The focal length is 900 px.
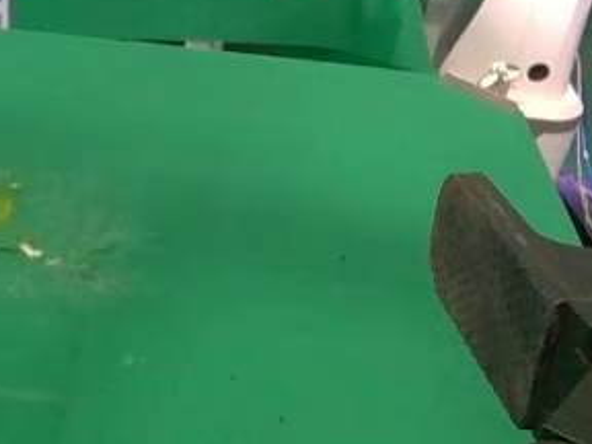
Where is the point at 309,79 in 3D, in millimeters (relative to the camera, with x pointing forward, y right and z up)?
(808, 9, 127)

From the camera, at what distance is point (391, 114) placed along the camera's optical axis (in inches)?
30.85

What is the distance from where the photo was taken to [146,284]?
570mm

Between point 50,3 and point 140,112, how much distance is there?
570mm

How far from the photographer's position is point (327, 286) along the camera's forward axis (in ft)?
1.983

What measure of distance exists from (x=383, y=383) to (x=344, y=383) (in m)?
0.023

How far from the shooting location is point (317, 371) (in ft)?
1.795

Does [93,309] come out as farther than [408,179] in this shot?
No

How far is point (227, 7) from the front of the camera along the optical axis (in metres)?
1.240

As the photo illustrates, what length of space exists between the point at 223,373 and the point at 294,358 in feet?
0.150

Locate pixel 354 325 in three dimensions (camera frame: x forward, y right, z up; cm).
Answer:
(58.3, 3.2, -6.3)

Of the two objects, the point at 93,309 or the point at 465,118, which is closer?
the point at 93,309

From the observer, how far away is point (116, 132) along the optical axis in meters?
0.689

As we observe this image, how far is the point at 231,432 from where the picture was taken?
50.0cm

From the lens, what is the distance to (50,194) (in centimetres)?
61.8

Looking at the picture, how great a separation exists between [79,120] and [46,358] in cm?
24.8

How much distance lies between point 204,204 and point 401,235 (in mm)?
139

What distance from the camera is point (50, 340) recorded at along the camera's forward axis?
51.7 cm

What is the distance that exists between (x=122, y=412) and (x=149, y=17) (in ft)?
2.775

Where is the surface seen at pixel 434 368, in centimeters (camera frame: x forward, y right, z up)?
(57.0, 7.7, -8.5)
